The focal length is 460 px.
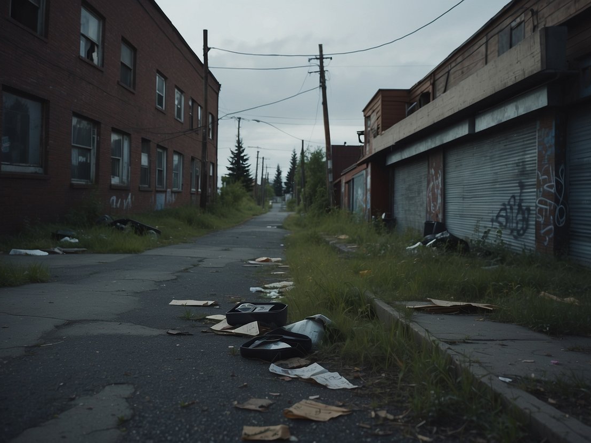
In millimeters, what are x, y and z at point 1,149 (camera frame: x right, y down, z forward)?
(-6391, -1558, 10091)

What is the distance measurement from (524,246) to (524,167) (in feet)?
4.84

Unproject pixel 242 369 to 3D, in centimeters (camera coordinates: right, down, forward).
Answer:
(-39, 109, 339)

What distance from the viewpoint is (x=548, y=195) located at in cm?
760

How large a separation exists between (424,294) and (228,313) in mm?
2382

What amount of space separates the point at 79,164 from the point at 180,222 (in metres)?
5.10

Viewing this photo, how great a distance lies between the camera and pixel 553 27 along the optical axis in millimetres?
6844

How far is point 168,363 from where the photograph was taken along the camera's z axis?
11.2ft

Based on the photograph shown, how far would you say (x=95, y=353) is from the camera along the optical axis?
356cm

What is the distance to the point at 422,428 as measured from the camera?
2441mm

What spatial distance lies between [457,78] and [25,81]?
36.7ft

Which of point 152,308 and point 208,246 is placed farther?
point 208,246

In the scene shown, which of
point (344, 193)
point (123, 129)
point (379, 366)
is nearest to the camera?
point (379, 366)

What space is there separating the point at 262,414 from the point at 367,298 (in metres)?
2.75

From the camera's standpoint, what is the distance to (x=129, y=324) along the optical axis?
4.51 meters

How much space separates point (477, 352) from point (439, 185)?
399 inches

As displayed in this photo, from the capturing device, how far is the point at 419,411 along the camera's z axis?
2.56m

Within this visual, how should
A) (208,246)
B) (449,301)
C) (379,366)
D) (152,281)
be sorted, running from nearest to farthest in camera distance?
(379,366) < (449,301) < (152,281) < (208,246)

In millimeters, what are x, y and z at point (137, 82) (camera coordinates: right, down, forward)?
(-5958, -5267, 17468)

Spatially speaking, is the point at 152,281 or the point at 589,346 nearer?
the point at 589,346

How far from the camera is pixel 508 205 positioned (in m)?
9.14

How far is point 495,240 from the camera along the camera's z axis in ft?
28.8
